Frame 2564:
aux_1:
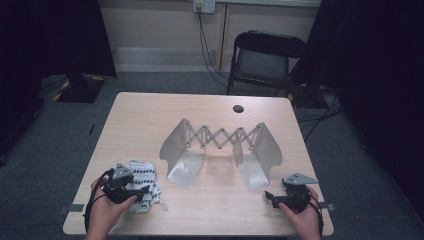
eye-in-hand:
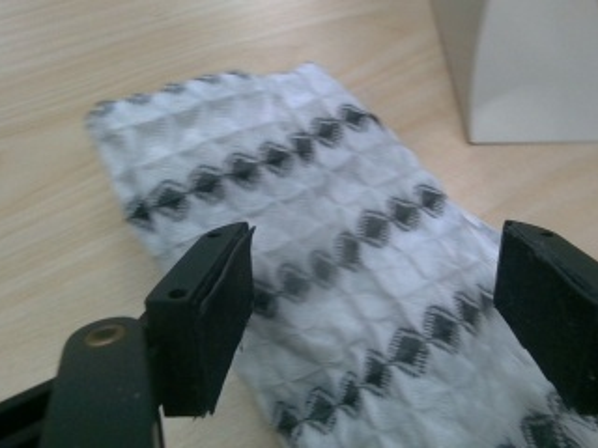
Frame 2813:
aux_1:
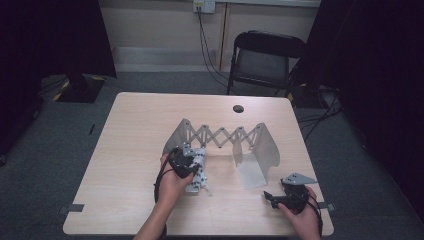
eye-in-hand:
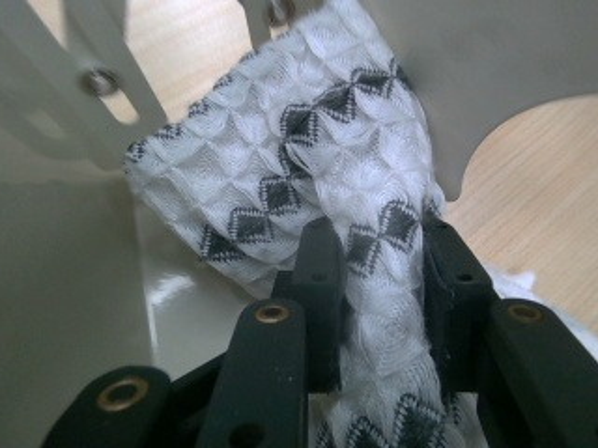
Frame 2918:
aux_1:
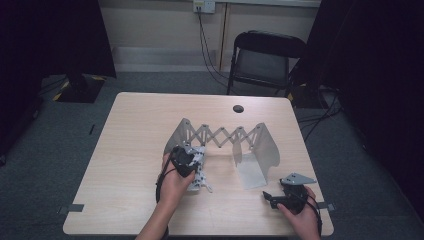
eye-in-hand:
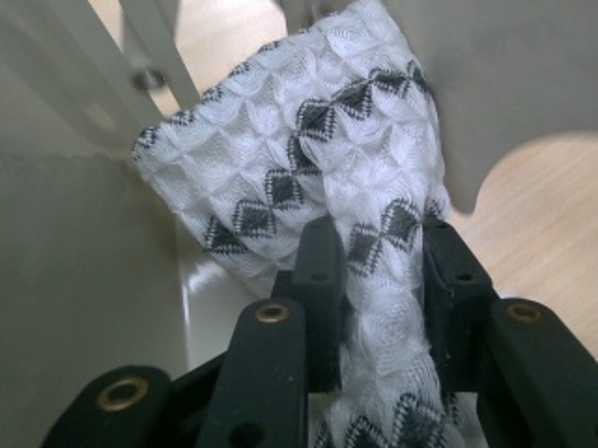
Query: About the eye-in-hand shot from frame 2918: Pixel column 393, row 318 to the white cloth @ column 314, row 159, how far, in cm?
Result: 3.9cm
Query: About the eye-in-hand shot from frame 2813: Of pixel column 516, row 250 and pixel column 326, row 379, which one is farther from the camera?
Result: pixel column 516, row 250
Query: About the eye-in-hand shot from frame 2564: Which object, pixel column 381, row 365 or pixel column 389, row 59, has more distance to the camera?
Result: pixel column 389, row 59
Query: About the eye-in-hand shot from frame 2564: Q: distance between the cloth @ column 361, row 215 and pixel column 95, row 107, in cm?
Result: 11.6cm
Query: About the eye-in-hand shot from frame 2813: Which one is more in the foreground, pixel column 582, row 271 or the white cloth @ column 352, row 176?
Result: the white cloth @ column 352, row 176
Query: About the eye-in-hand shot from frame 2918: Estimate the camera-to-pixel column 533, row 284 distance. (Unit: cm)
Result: 13.1cm
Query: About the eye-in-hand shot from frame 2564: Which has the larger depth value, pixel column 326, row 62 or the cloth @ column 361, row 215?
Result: pixel column 326, row 62
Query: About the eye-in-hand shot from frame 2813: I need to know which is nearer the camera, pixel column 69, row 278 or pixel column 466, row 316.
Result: pixel column 466, row 316
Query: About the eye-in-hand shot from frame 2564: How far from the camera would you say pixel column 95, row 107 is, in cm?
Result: 17.0cm
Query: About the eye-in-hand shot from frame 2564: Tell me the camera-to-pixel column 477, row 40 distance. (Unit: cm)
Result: 18.4cm
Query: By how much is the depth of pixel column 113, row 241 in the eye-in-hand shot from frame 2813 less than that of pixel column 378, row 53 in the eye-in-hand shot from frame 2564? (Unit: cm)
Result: 3.8cm
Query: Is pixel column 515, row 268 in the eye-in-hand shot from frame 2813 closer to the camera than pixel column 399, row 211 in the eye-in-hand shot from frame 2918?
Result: no
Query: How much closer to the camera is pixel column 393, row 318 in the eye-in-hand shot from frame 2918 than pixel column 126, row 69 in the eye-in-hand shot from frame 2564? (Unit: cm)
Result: 10.2cm
